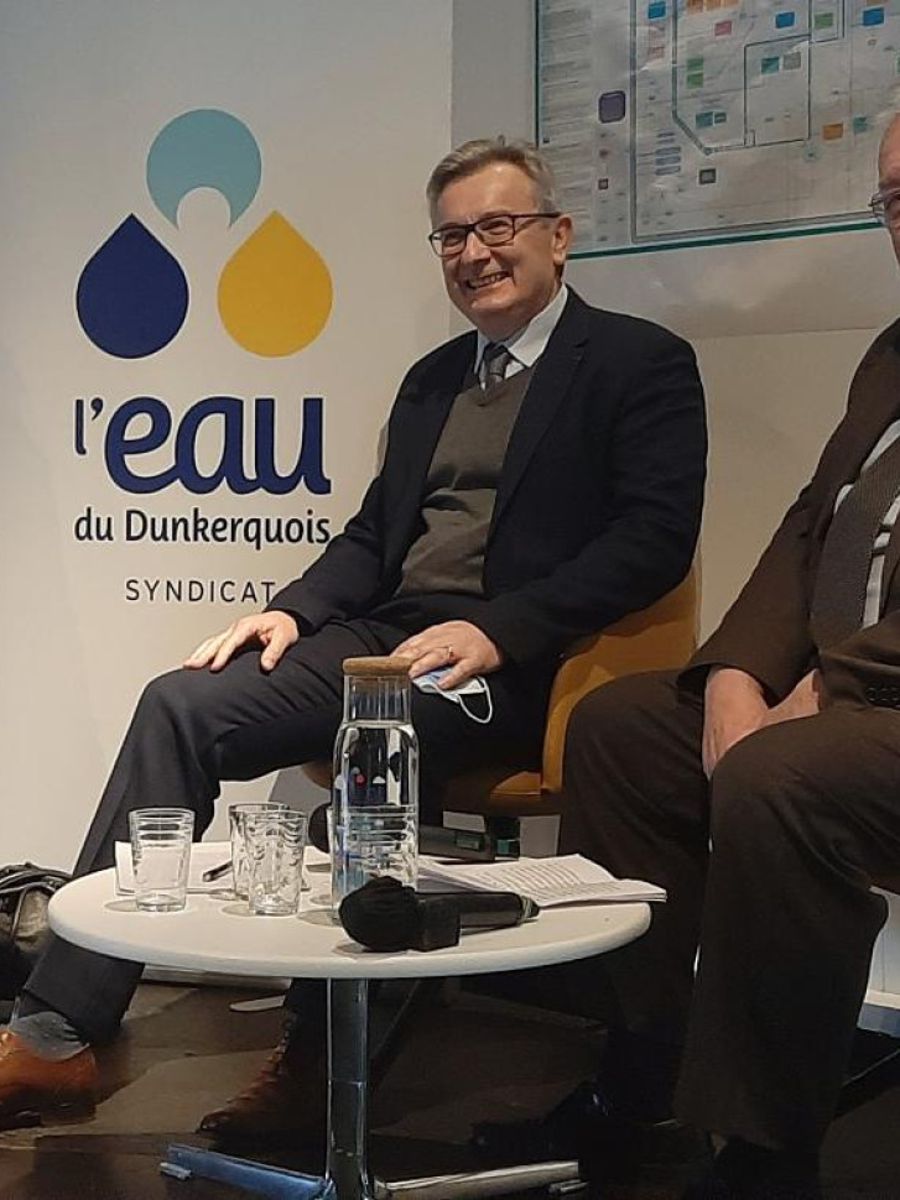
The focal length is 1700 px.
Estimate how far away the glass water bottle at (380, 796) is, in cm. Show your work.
Edge pixels: (372, 656), (372, 880)
Physical size across the view: about 27.0 cm
Size in the image = 880 - 656 = 224 px
Distance = focal length * physical size / size in the image = 1700 * 27.0 / 224 = 204.9 cm
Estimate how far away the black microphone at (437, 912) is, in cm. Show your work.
Edge pixels: (337, 911), (537, 911)
Physical size across the view: about 20.0 cm
Size in the image = 537 - 337 = 200 px
Distance = focal length * physical size / size in the image = 1700 * 20.0 / 200 = 170.0 cm
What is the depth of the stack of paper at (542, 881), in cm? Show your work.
Edge pixels: (424, 889), (643, 881)
Physical size across the view: about 25.7 cm
Size in the image = sqrt((643 - 424)^2 + (889 - 881)^2) = 219 px
Distance = focal length * physical size / size in the image = 1700 * 25.7 / 219 = 199.5 cm
